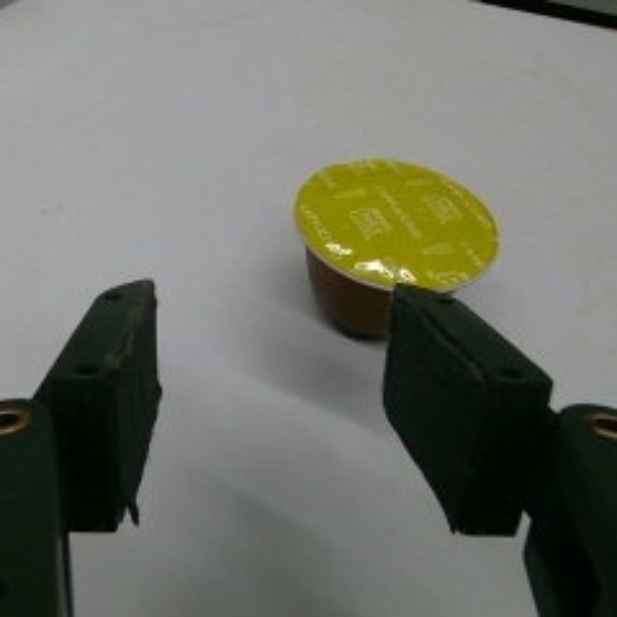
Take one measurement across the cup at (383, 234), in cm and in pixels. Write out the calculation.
Actual span ≈ 5.0 cm
Edge pixels: (309, 279), (463, 187)
Span in pixels = √((463 - 309)² + (279 - 187)²) = 179 px
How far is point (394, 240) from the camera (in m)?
0.14
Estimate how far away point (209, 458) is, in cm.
14.2
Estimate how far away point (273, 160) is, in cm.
22.7
